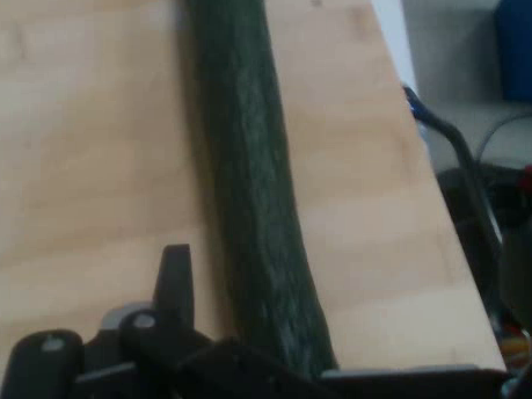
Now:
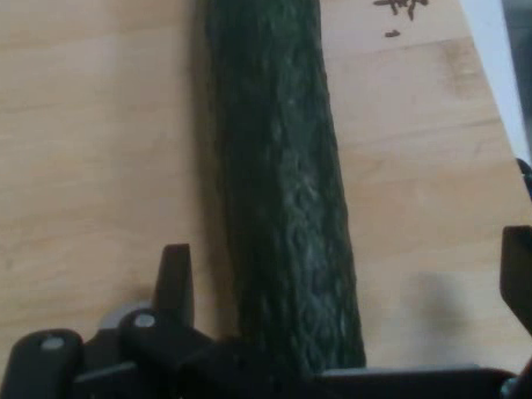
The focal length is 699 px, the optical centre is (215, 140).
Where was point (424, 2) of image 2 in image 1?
out of view
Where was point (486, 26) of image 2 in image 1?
out of view
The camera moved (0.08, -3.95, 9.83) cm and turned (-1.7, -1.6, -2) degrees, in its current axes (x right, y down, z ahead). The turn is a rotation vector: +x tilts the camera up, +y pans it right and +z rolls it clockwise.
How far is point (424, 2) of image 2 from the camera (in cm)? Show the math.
Same point in image 1: out of view, so can't triangulate
Estimated depth ≈ 24.9 cm
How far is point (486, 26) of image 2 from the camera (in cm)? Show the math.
Same point in image 1: out of view, so can't triangulate
Estimated depth ≈ 26.6 cm
